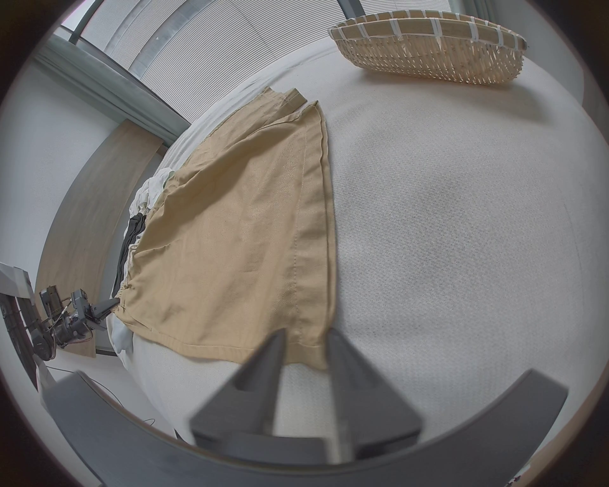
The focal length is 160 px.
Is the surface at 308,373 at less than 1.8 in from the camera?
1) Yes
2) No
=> 2
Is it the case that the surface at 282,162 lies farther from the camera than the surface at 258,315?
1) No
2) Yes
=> 2
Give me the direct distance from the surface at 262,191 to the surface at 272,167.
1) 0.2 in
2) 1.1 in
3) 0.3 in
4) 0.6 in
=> 2
